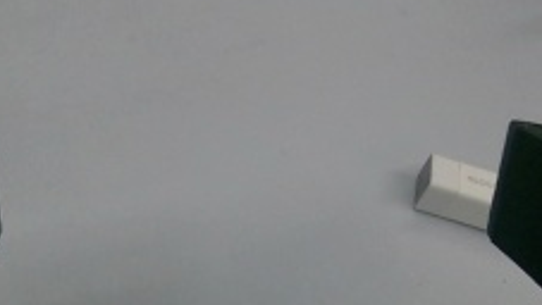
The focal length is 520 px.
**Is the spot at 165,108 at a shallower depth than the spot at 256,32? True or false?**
true

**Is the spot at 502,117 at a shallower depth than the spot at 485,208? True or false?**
false

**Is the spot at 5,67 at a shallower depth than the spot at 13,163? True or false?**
false

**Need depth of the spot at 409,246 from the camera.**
About 9.0 inches.

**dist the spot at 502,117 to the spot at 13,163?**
They're about 9.8 inches apart.

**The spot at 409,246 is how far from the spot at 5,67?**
I'd say 8.1 inches.

